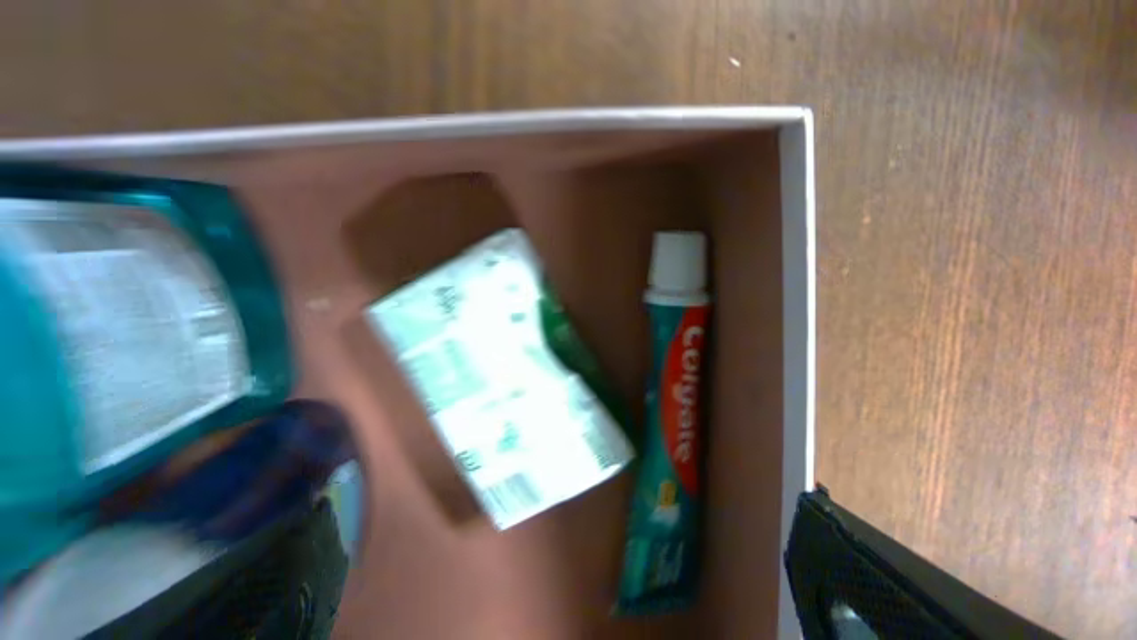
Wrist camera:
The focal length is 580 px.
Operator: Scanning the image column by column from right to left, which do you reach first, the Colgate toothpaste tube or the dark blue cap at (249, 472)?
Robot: The Colgate toothpaste tube.
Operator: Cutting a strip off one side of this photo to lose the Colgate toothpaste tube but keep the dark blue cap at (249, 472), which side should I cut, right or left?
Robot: Right.
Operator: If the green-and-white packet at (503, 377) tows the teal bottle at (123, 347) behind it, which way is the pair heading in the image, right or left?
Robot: Right.
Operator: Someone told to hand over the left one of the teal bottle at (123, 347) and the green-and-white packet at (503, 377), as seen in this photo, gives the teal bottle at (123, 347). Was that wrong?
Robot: No.
